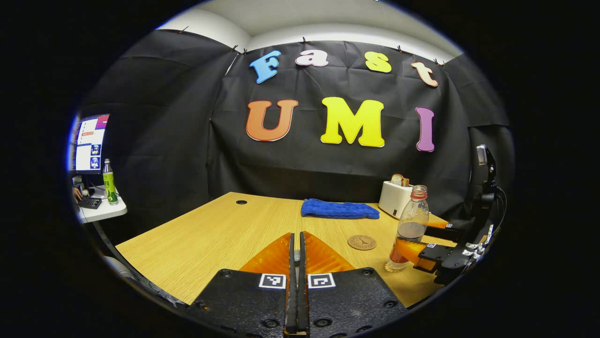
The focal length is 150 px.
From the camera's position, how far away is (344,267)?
8.0 cm

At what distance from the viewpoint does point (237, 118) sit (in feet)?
2.715

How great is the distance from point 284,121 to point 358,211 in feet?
2.106

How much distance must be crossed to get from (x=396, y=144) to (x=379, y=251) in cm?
59.9

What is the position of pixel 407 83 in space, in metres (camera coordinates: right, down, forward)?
(0.703, -0.642, 0.606)

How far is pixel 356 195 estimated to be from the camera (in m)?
0.734

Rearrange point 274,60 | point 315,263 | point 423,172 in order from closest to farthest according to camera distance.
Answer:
point 315,263
point 423,172
point 274,60

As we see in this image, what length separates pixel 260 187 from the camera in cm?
82.3

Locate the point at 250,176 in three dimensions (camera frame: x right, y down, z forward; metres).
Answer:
(-0.278, 0.031, 0.827)

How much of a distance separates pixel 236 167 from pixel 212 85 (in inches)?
28.03

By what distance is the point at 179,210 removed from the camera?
67.6 centimetres

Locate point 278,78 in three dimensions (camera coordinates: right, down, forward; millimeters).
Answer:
(-135, -697, 808)

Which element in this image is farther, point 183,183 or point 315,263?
point 183,183

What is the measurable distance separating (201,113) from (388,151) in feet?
3.721

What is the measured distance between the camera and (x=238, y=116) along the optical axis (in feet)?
2.717

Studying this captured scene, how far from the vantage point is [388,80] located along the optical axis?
63.5cm

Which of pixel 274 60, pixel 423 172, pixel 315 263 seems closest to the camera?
pixel 315 263

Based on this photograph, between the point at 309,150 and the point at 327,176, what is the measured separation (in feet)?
0.579

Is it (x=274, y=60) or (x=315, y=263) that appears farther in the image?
(x=274, y=60)

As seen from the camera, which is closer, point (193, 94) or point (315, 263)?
point (315, 263)

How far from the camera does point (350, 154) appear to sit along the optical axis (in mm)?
715

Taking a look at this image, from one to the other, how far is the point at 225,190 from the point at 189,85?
2.748ft

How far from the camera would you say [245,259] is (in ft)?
0.880
